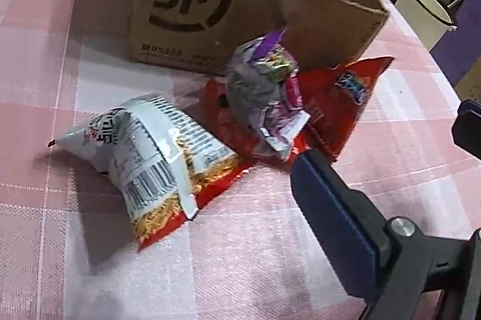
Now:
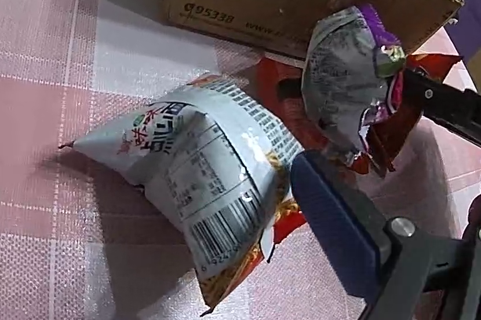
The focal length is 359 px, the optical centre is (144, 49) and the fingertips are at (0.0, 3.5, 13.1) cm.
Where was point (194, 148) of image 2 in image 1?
[124, 132]
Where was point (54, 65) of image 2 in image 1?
[48, 94]
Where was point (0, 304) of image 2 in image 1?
[5, 252]
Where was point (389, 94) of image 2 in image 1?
[284, 95]
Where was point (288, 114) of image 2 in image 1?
[220, 119]
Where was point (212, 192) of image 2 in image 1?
[135, 162]
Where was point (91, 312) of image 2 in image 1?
[69, 260]
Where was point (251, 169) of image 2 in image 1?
[164, 148]
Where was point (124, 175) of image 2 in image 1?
[93, 164]
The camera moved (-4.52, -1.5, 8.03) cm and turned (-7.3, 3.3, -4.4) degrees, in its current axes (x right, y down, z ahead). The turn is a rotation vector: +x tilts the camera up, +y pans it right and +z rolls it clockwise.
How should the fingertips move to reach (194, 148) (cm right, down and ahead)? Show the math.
Same point in image 1: (124, 132)
Lens distortion: small
With the camera's turn undone = (124, 132) rotated by (7.3, -3.3, 4.4) degrees = (99, 83)
Shift in x = 99 - 194 = -95 px
Pixels from centre = 99 - 144 = -45 px
Depth = (focal length * move right - pixels from centre * move ahead) / shift = (359 * (-4.52) - (-45) * 8.03) / (-95) = (-1622.68 - (-361.35)) / (-95) = -1261.33 / (-95) = 13.3 cm
Right of the camera = (x - centre x) * depth / focal length = (194 - 144) * 13.3 / 359 = 1.9 cm
Down from the camera = (y - centre y) * depth / focal length = (148 - 49) * 13.3 / 359 = 3.7 cm
Offset = (right, down, depth) - fingertips = (1.9, 3.7, 13.3) - (0.0, 3.5, 13.1) = (1.9, 0.2, 0.2) cm
Between the fingers? yes
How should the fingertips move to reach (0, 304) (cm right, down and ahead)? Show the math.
Same point in image 1: (5, 252)
Lens distortion: too large to triangulate
Depth ≈ 11.6 cm
Right of the camera ≈ -6.2 cm
Down from the camera ≈ 11.0 cm
Offset = (right, down, depth) - fingertips = (-6.2, 11.0, 11.6) - (0.0, 3.5, 13.1) = (-6.2, 7.5, -1.5) cm
Between the fingers? no
